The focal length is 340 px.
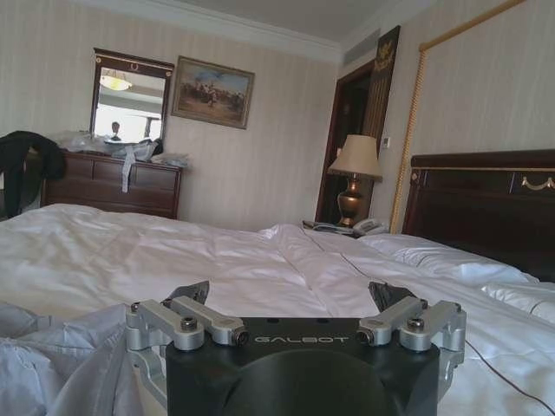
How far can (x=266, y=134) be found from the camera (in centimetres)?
381.3

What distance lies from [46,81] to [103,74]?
0.539m

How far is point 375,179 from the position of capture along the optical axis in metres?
2.653

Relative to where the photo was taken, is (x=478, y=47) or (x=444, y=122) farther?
(x=444, y=122)

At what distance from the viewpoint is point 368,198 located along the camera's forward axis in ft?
9.414

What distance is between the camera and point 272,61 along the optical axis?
3.724m

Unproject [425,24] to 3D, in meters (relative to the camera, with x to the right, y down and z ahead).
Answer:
(1.093, -1.337, 2.414)

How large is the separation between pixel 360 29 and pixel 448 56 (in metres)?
1.508

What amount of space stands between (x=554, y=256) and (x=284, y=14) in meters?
3.085

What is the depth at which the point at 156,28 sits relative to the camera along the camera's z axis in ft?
11.232

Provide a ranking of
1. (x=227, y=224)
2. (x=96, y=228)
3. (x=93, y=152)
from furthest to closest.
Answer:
(x=227, y=224), (x=93, y=152), (x=96, y=228)

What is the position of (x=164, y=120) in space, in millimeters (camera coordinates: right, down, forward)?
(-1125, -939, 3507)

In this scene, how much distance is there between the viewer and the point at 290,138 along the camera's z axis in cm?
387.9

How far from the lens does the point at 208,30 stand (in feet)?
11.609

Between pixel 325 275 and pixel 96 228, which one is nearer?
pixel 325 275

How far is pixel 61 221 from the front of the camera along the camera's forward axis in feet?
4.413

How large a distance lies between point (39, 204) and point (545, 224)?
11.634 ft
